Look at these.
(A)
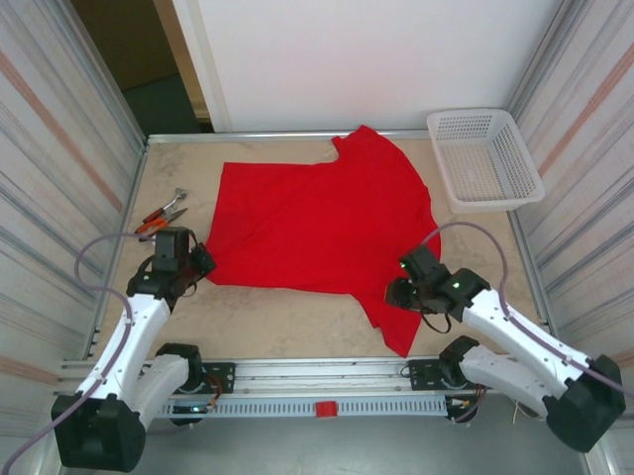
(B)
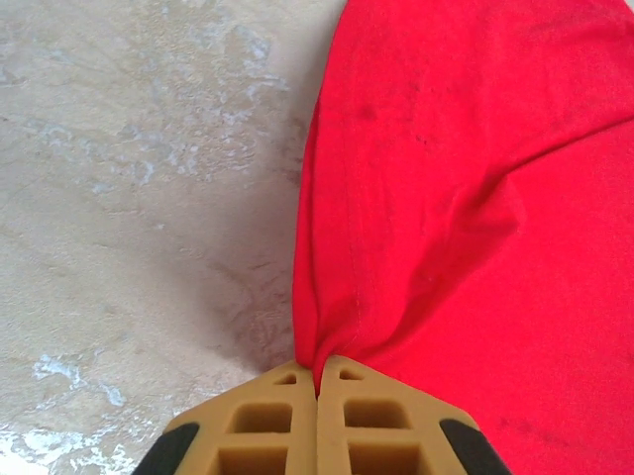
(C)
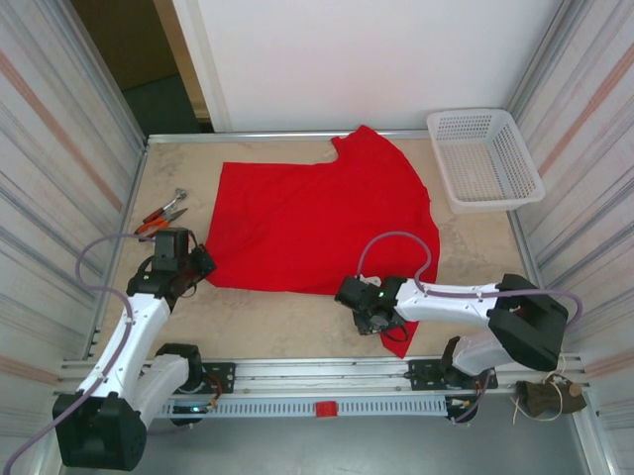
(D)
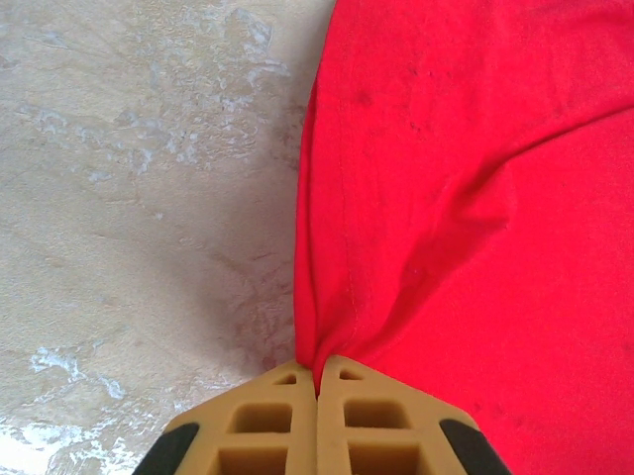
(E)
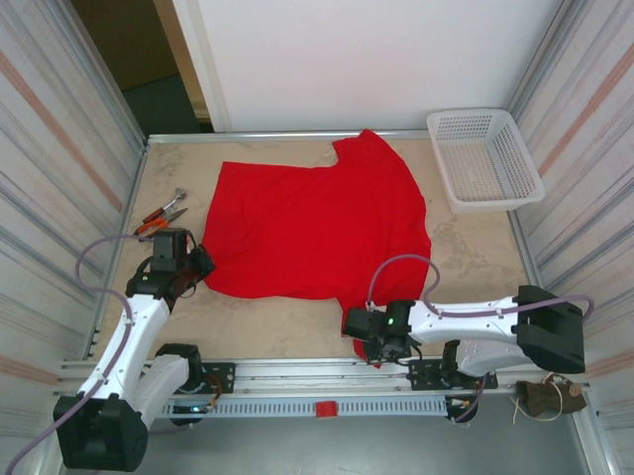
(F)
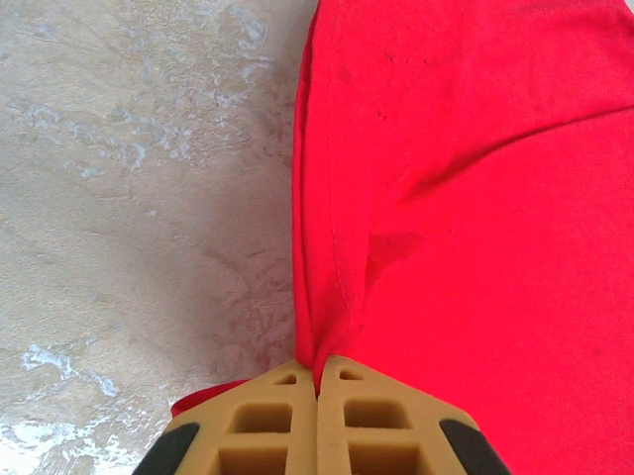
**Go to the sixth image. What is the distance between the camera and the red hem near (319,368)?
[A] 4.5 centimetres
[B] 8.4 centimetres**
B

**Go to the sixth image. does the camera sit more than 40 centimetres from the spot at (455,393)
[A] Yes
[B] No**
B

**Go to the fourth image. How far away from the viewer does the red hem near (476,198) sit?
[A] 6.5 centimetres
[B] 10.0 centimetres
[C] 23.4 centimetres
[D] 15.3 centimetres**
C

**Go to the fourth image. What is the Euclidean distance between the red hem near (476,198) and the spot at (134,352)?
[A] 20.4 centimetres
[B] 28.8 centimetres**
A

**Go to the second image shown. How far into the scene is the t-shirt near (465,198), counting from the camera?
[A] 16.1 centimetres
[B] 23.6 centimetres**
B

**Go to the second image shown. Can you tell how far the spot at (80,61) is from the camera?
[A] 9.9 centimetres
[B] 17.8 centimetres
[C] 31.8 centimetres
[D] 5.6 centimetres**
B

